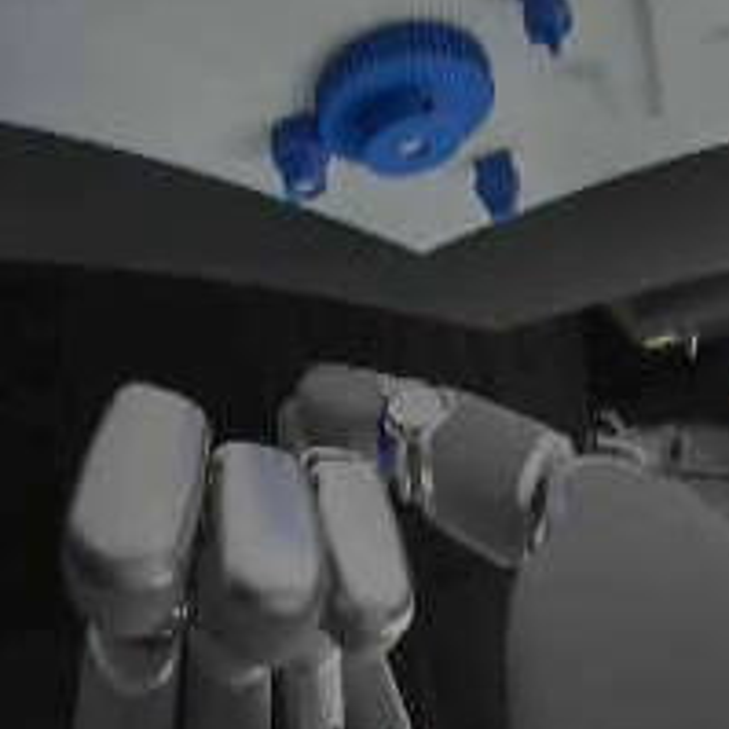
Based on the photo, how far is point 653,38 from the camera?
142 millimetres

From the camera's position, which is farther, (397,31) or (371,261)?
(371,261)

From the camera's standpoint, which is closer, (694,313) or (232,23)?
(232,23)

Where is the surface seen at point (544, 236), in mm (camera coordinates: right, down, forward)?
(136, -83, 368)

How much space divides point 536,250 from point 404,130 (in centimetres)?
28.3

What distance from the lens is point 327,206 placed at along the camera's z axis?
0.835ft

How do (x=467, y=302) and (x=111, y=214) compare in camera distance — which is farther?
(x=467, y=302)

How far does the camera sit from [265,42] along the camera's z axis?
13.8 cm

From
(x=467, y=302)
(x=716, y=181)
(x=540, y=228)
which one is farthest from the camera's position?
(x=467, y=302)

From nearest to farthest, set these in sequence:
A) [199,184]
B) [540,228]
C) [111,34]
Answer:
[111,34] → [199,184] → [540,228]

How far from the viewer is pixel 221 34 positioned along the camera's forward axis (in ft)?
0.427

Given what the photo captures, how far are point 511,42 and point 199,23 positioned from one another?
0.316 ft

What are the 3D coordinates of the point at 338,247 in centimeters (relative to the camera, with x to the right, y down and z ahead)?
(-1.7, -6.1, 32.4)

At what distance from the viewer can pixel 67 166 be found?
166 mm

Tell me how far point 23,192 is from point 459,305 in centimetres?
46.1

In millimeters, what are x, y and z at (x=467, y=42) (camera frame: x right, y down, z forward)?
(30, -82, 145)

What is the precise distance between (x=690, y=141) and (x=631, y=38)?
0.335ft

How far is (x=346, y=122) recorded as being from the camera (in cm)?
16.0

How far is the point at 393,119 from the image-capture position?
0.152 metres

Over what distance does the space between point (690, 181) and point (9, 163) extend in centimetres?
36.1

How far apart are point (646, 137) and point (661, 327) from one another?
1.534m

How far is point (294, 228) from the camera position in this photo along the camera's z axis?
282mm

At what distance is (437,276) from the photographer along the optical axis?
0.434m
